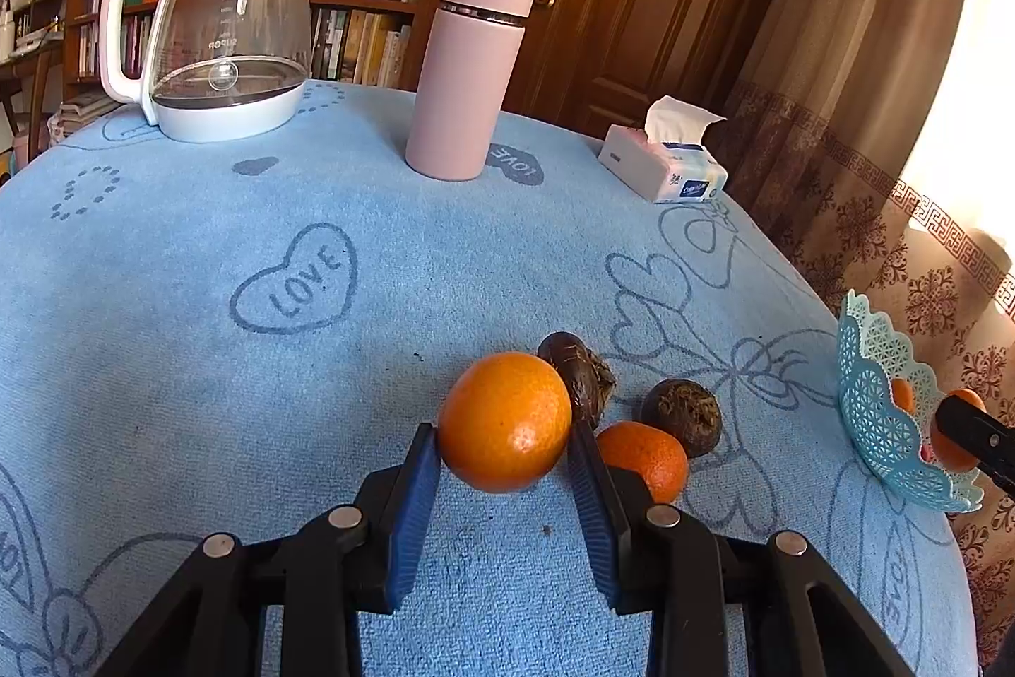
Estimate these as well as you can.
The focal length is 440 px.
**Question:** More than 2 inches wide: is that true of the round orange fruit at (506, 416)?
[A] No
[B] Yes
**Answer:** A

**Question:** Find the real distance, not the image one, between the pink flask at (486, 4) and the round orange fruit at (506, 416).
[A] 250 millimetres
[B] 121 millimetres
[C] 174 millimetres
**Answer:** A

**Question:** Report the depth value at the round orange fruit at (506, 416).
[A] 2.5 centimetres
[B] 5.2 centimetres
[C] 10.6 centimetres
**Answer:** C

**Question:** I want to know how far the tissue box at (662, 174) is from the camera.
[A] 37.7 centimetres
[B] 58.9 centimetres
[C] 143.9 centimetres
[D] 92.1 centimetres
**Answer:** A

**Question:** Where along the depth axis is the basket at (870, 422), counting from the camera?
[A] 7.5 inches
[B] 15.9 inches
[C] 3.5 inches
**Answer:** A

